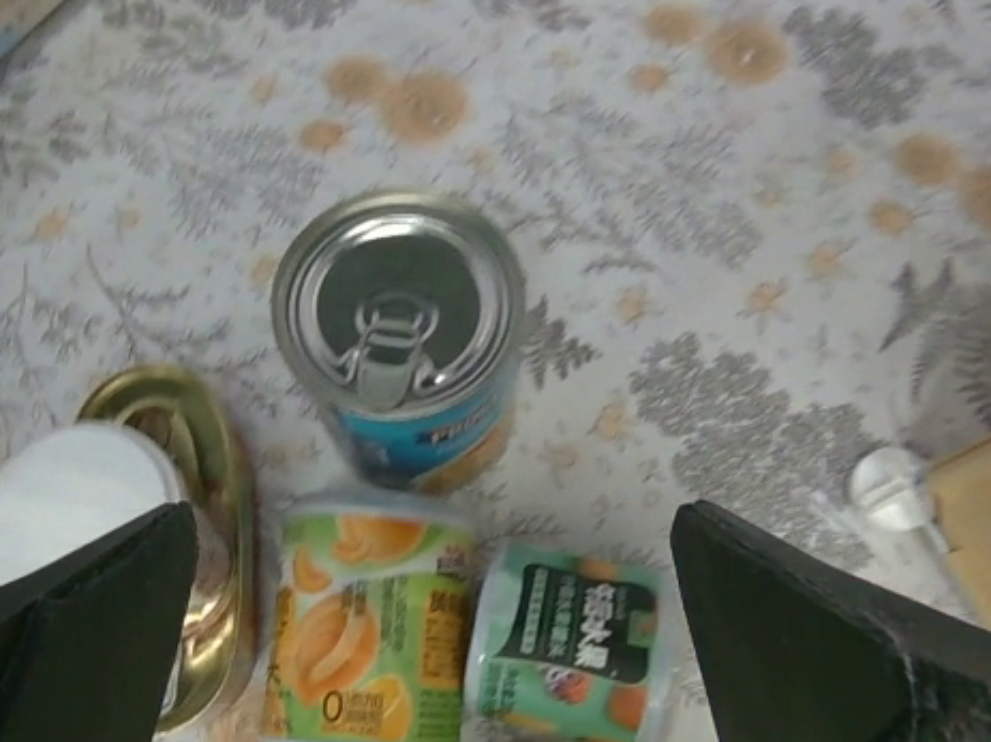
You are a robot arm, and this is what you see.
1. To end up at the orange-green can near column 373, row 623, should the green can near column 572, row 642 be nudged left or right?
Left
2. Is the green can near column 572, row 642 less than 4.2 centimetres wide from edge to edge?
No
